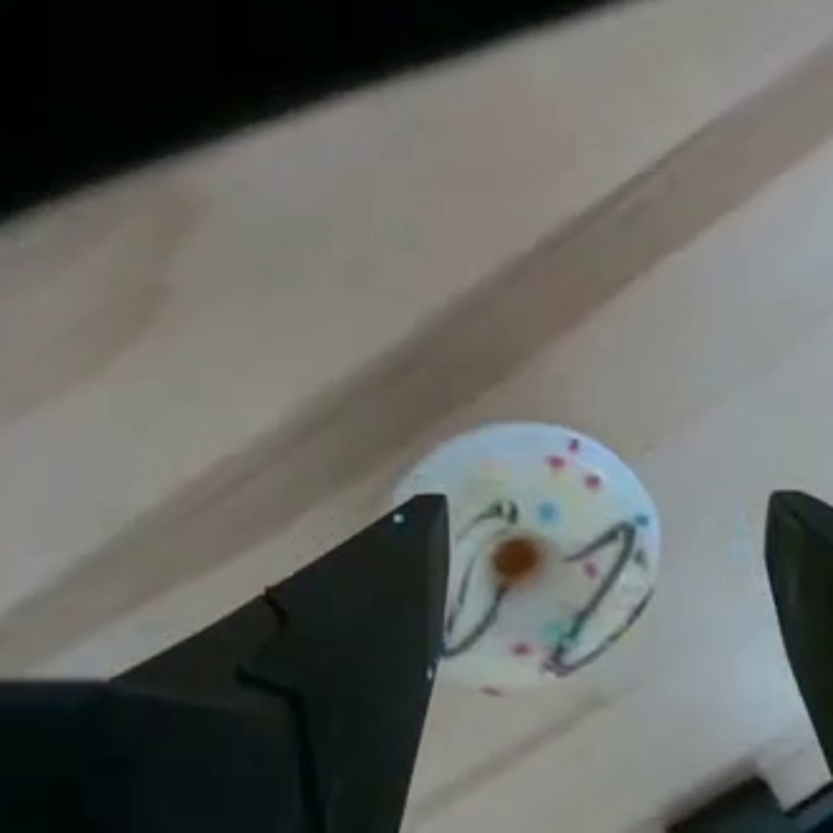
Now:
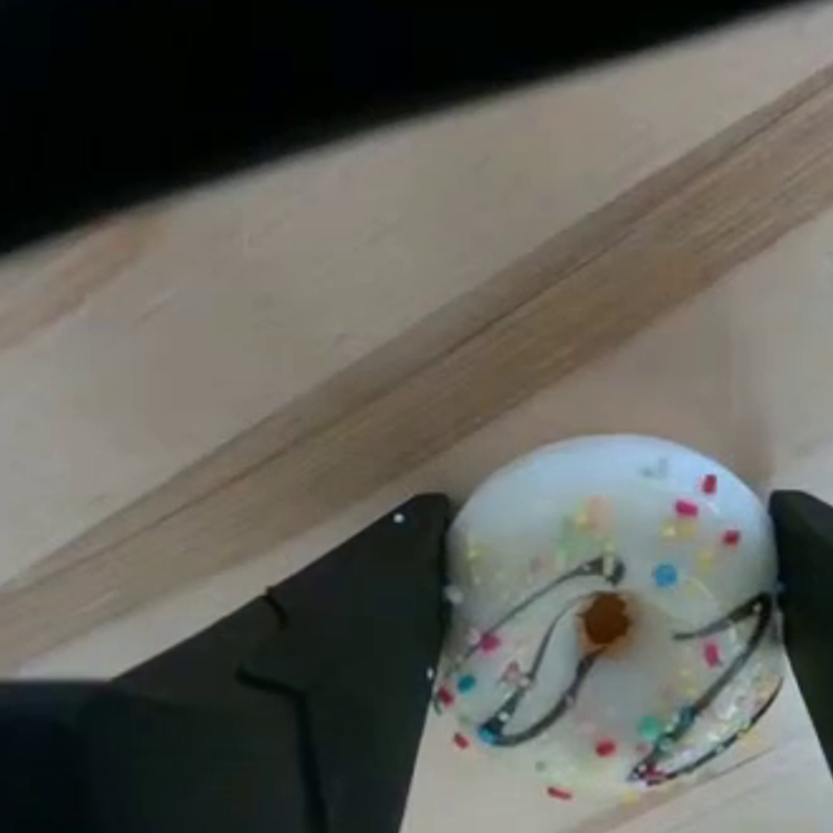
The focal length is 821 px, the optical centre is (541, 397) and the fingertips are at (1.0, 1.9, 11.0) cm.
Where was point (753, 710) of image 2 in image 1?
[629, 612]
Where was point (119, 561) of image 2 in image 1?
[133, 562]
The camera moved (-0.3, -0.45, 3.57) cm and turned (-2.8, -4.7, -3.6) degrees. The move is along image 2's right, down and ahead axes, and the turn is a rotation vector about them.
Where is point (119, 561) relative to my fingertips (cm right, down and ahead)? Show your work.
Same point in image 1: (133, 562)
Lens distortion: small
With the camera's turn undone = (133, 562) rotated by (2.8, 4.7, 3.6) degrees = (209, 493)
Shift in x = 209 - 119 = 90 px
Pixels from centre = 209 - 541 = -332 px
Depth = (focal length * move right - pixels from centre * move ahead) / shift = (821 * (-0.3) - (-332) * 3.57) / 90 = (-246.3 - (-1185.24)) / 90 = 938.94 / 90 = 10.4 cm
Right of the camera = (x - centre x) * depth / focal length = (119 - 541) * 10.4 / 821 = -5.3 cm
Down from the camera = (y - centre y) * depth / focal length = (561 - 397) * 10.4 / 821 = 2.1 cm
From the fingertips = (right, down, depth) - fingertips = (-5.3, 2.1, 10.4) - (1.0, 1.9, 11.0) = (-6.3, 0.2, -0.6) cm
Would the fingertips close on that exact spot? no
